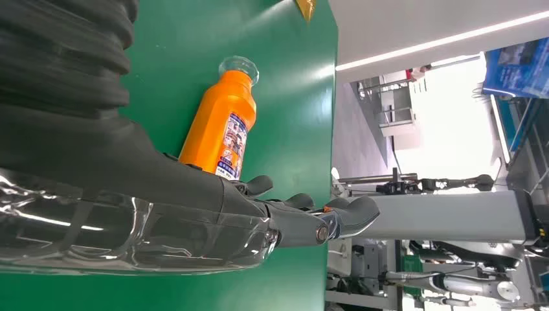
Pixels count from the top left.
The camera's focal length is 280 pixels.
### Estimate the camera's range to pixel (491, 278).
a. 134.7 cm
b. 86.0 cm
b

